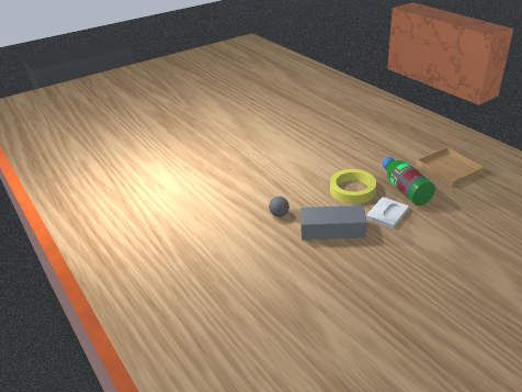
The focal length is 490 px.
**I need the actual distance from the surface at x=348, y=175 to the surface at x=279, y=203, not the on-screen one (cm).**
20

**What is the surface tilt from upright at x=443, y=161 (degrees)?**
90

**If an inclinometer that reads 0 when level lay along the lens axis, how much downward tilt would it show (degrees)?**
36

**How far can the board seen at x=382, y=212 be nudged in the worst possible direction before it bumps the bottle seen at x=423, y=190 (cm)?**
1

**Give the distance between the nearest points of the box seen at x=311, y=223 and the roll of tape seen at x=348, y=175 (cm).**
6

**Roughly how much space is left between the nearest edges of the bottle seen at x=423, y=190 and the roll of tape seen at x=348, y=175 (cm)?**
3

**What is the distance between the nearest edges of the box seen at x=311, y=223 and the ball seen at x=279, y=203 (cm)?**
3

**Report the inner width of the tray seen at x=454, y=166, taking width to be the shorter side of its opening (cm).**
10

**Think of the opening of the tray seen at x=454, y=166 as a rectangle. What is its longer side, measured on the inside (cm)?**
11

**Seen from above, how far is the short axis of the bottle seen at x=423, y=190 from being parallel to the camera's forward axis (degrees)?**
69

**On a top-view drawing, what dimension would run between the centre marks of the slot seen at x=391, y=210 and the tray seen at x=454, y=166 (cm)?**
23

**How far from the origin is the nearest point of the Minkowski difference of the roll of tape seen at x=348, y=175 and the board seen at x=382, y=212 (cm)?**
2

